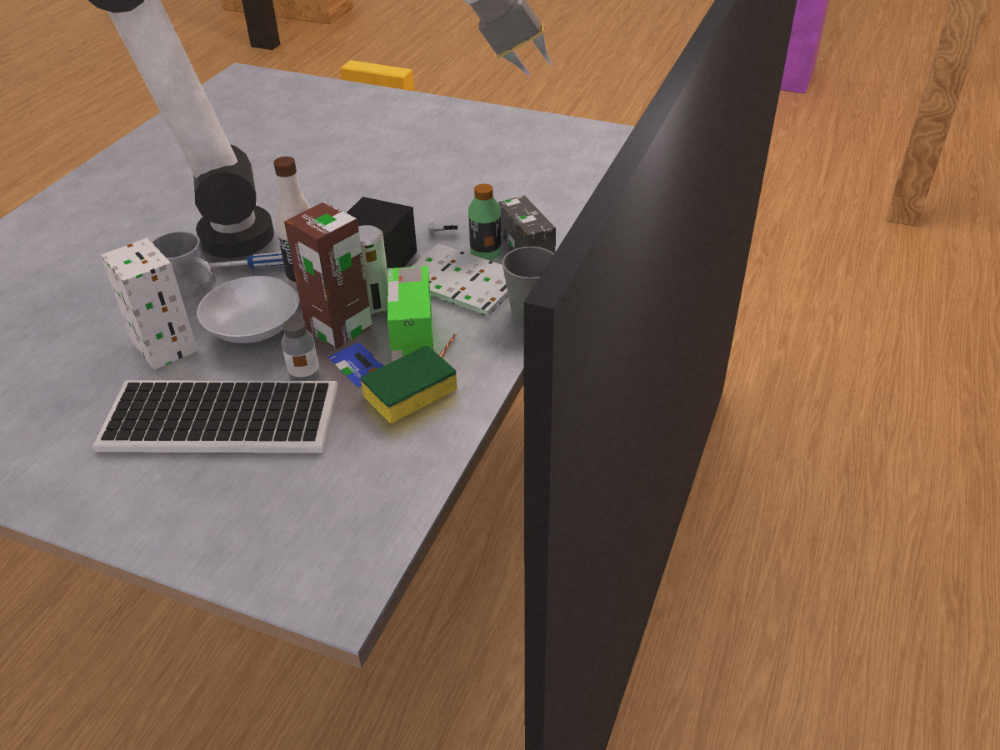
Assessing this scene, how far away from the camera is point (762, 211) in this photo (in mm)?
2870

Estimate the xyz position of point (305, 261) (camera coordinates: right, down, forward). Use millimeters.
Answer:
(-272, -159, 1288)

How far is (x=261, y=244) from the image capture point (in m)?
1.56

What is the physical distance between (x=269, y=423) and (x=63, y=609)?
900mm

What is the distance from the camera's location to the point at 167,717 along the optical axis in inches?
64.37

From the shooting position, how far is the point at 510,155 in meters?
1.80

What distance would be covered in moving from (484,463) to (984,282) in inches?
60.45

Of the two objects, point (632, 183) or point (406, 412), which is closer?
point (632, 183)

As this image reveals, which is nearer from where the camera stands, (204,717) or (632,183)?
(632,183)

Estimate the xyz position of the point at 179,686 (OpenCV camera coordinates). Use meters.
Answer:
(-0.585, 0.568, 1.681)

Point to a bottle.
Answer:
(299, 351)

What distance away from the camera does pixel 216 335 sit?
133.6 centimetres

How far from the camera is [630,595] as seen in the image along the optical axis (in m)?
1.36

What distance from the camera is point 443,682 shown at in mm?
1676

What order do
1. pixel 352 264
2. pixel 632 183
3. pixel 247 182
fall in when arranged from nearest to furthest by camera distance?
pixel 632 183 → pixel 352 264 → pixel 247 182

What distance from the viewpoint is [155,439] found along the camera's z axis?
47.42 inches

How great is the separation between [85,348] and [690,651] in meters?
1.17

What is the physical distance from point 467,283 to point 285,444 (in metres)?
0.42
